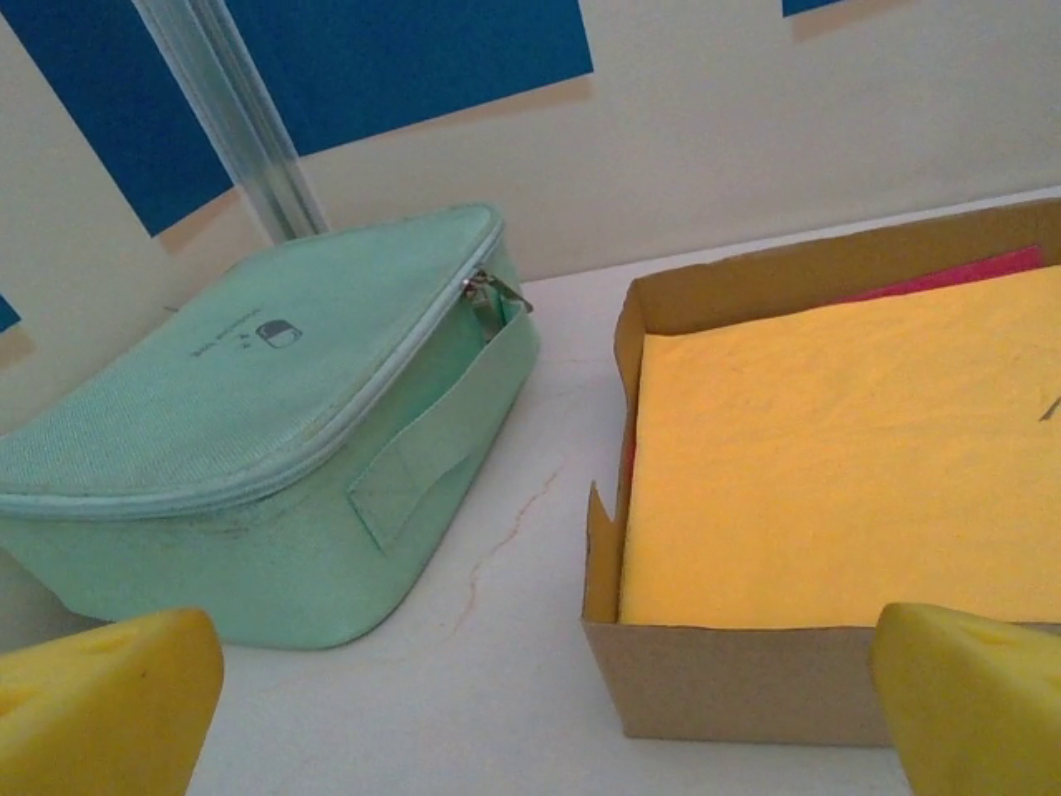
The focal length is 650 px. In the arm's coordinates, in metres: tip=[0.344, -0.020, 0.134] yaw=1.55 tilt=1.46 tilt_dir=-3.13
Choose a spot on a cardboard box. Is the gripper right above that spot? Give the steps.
Cardboard box: pixel (780, 665)
Spot straight below the gripper: below the picture
Gap right in the picture: about 0.041 m
Gap up in the picture: about 0.042 m
Picture right, in the arm's axes = (cos(yaw), sin(yaw)) = (cos(1.55), sin(1.55)) = (0.021, 1.000)
Picture up, in the arm's axes = (-sin(yaw), cos(yaw)) = (-1.000, 0.021)
Move = gap right * picture right + gap up * picture up = 0.041 * (0.021, 1.000) + 0.042 * (-1.000, 0.021) = (-0.041, 0.042) m
Target = tip + move = (0.344, -0.020) + (-0.041, 0.042) = (0.303, 0.022) m
Distance to move = sqrt((-0.041)^2 + 0.042^2) = 0.059 m
Lined up (within 0.02 m)? 0.059 >= 0.02, so no
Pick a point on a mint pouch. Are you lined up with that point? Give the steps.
Mint pouch: pixel (251, 417)
Spot straight below the gripper: below the picture
Gap right in the picture: about -0.130 m
Gap up in the picture: about 0.156 m
Picture right, in the arm's axes = (cos(yaw), sin(yaw)) = (cos(1.55), sin(1.55)) = (0.021, 1.000)
Picture up, in the arm's axes = (-sin(yaw), cos(yaw)) = (-1.000, 0.021)
Move = gap right * picture right + gap up * picture up = -0.130 * (0.021, 1.000) + 0.156 * (-1.000, 0.021) = (-0.159, -0.127) m
Target = tip + move = (0.344, -0.020) + (-0.159, -0.127) = (0.185, -0.147) m
Distance to move = sqrt((-0.159)^2 + (-0.127)^2) = 0.203 m
Lined up (within 0.02 m)? 0.203 >= 0.02, so no
